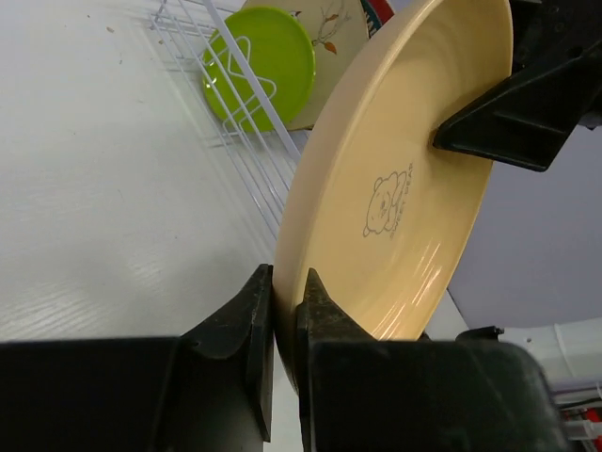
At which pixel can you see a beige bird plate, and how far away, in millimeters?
(333,39), 469 millimeters

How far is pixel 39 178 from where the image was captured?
293 millimetres

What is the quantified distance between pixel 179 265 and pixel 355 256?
230 millimetres

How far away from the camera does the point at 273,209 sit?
1.637 ft

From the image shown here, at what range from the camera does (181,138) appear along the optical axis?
0.42m

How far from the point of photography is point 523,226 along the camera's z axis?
712mm

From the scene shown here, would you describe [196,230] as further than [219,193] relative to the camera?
No

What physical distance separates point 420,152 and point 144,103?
32.9 centimetres

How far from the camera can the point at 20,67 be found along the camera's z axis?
1.044 feet

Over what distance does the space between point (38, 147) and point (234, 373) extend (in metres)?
0.33

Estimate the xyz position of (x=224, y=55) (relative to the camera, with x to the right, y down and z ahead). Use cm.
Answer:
(-9.7, -21.6, 44.8)

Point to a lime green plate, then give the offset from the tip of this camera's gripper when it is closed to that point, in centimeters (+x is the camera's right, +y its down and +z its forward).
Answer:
(258, 62), offset (-5.1, -22.5, 30.4)

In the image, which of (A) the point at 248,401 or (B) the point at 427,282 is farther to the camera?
(B) the point at 427,282

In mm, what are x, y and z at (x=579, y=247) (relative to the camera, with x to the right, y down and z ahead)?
(509, 29, 670)

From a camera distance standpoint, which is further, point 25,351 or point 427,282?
point 427,282

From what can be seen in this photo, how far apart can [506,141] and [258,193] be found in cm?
33.2

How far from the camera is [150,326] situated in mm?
312

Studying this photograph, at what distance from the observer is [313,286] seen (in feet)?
0.38

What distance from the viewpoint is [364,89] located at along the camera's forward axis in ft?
0.33
